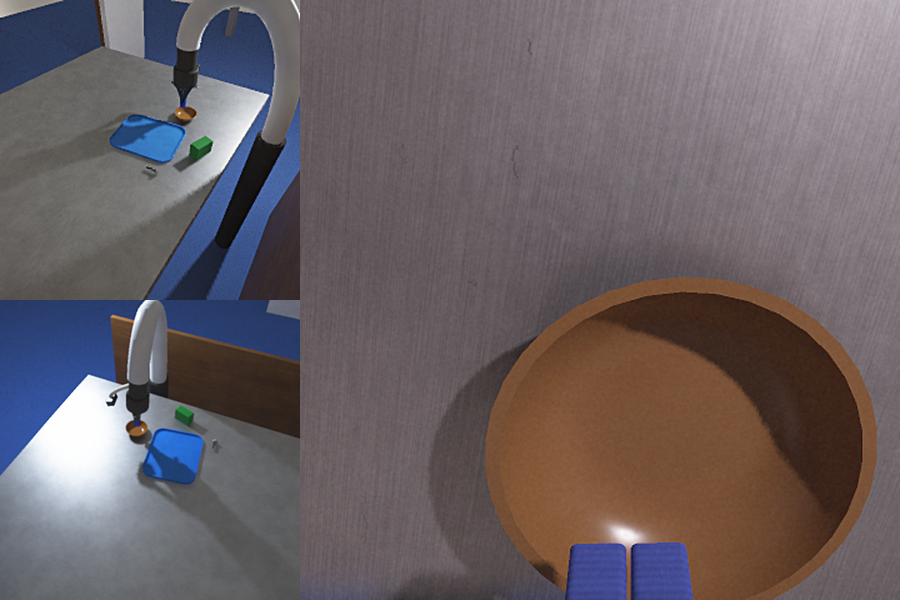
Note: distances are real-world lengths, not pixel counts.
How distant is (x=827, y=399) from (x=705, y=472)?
0.036m

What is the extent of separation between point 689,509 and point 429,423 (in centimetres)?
6.7

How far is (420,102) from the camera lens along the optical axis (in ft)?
0.453

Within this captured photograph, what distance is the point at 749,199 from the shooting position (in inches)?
5.61

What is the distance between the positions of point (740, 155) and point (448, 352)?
8.0cm

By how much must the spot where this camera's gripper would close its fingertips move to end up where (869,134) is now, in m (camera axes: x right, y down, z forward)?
(0.052, -0.084, 0.025)

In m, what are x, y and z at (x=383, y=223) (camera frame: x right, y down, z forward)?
(-0.047, -0.017, 0.146)

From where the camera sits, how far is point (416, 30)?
13.4 cm

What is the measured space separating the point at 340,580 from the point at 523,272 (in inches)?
3.89

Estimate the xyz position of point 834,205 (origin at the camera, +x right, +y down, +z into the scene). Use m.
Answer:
(0.051, -0.021, 0.142)

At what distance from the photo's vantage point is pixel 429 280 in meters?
0.150

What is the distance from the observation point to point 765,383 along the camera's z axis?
0.150 m

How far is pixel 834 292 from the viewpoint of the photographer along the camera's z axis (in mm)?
148

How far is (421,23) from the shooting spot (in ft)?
0.437

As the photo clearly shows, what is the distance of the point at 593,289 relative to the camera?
0.150 metres

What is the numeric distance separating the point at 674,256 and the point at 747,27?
0.163 feet

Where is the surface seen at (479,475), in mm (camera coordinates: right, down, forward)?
(-30, 44, 165)

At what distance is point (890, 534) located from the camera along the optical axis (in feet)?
0.551

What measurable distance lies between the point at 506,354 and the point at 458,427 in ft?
0.076
